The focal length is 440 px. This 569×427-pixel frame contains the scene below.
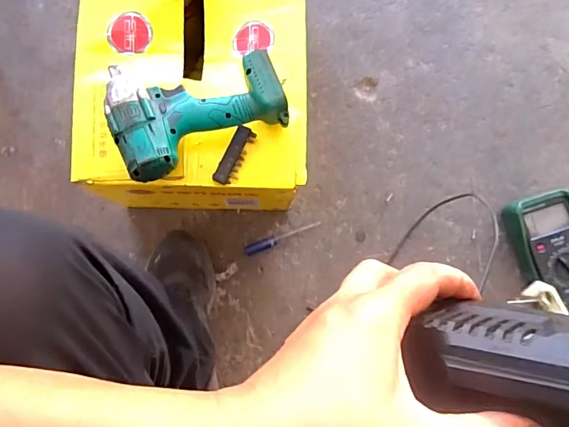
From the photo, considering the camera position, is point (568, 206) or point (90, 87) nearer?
point (90, 87)

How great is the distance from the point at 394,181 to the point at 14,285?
599 millimetres

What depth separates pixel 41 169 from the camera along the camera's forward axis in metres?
0.690

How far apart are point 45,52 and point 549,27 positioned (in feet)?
2.904

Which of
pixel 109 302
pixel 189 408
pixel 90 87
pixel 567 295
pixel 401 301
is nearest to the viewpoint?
pixel 189 408

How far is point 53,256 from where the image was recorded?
26.0 cm

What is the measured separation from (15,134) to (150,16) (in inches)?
13.61

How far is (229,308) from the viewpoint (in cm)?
69.4

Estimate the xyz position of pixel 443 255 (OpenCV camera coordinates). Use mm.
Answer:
(247, 63, 725)

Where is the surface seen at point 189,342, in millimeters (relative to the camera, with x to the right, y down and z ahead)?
(-107, 140, 490)

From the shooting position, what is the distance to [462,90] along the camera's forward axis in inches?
29.82

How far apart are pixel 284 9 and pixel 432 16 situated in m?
0.350

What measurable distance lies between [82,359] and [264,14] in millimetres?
475

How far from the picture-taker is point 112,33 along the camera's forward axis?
530 mm

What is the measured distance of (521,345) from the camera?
0.667 ft

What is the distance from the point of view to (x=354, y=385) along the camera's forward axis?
18.7 centimetres

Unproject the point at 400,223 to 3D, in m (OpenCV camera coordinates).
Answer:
(0.182, 0.013, 0.725)

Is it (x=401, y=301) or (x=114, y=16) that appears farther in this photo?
(x=114, y=16)

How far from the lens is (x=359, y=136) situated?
74.1cm

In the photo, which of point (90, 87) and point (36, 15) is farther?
point (36, 15)

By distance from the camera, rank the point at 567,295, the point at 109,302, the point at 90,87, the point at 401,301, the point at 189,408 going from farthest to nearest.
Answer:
the point at 567,295 → the point at 90,87 → the point at 109,302 → the point at 401,301 → the point at 189,408

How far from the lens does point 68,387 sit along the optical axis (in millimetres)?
187

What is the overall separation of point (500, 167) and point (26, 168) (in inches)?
30.64
